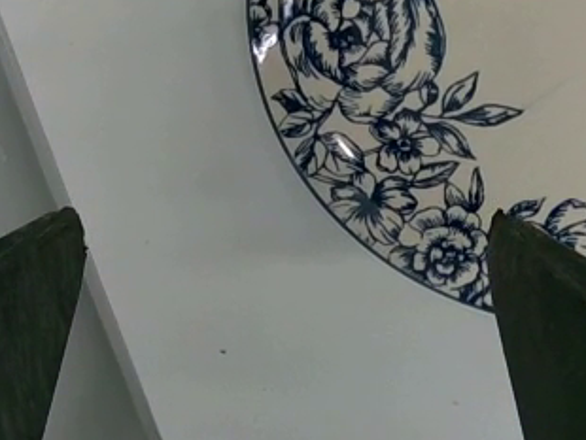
Q1. Could you tell me how far apart the spot at (6, 76) and the spot at (482, 170) really are, in cm?
A1. Approx. 26.9 cm.

Q2. Is the spot at (40, 248) nearer to the point the photo was taken from than the spot at (482, 170)? (yes/no)
A2. Yes.

Q3. Which is at less depth: the spot at (394, 93) or the spot at (303, 354)?
A3. The spot at (394, 93).

Q4. Tell me the distance from the camera to the spot at (6, 76). I need it in cm.
A4. Approx. 40.4 cm.

Q5. From the viewpoint of this shot, is the spot at (465, 265) under 60 cm away? (yes/no)
A5. Yes.

